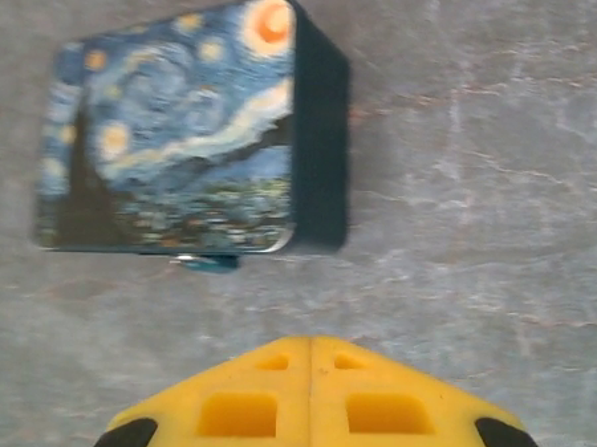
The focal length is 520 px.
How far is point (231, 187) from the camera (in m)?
0.247
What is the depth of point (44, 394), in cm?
37.5
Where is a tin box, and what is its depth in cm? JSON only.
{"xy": [190, 130], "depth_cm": 26.5}
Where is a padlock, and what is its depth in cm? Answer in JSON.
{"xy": [204, 264], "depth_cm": 30.8}
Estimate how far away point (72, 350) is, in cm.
37.1
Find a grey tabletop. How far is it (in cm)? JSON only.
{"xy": [547, 117], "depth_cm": 26.3}
